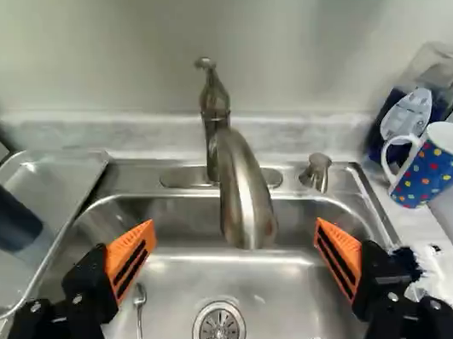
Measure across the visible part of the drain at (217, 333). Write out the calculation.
True span ≈ 11.3 cm
Endpoints: (193, 333), (245, 333)
Span in pixels = 245 − 193 = 52 px
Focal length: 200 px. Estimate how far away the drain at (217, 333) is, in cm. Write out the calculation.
Distance = focal length × true span / span in pixels = 200 × 11.3 / 52 = 43.5 cm
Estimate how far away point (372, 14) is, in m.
0.31
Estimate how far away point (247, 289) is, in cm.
48.8
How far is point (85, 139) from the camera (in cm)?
46.5
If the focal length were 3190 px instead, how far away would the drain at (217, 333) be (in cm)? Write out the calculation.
Distance = focal length × true span / span in pixels = 3190 × 11.3 / 52 = 693.2 cm
